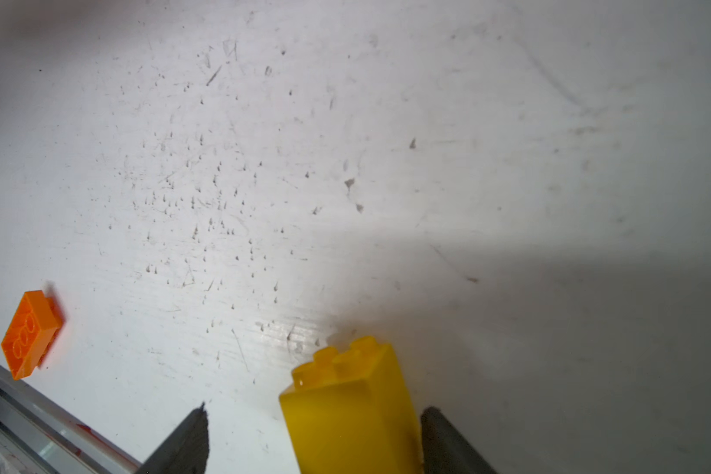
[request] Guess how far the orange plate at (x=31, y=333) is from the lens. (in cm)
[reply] 20.5
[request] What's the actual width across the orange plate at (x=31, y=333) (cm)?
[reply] 3.6
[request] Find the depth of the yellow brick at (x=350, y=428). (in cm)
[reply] 8.2
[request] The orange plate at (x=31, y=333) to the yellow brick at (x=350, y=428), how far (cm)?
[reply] 24.3
